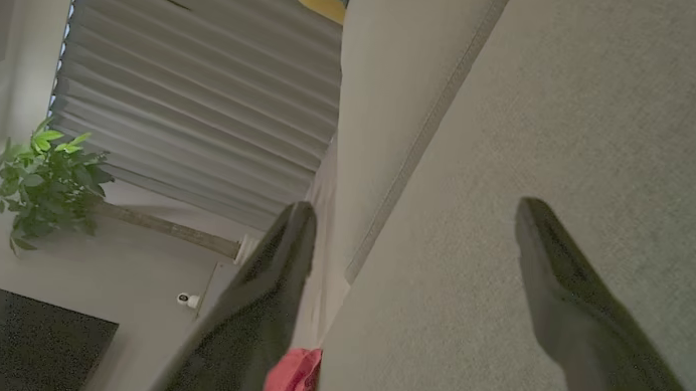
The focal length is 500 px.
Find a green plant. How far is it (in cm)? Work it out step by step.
Location: (47, 178)
Opposite edges: (35, 131), (60, 227)
Size in pixels = √((60 − 35)² + (227 − 131)²) = 99 px
True size ≈ 65.9 cm
Distance from the camera = focal length × true size / size in pixels = 500 × 65.9 / 99 = 332.8 cm
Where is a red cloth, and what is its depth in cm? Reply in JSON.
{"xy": [289, 386], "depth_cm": 53.9}
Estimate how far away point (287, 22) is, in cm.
373.0
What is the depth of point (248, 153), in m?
4.13
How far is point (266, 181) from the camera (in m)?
4.26
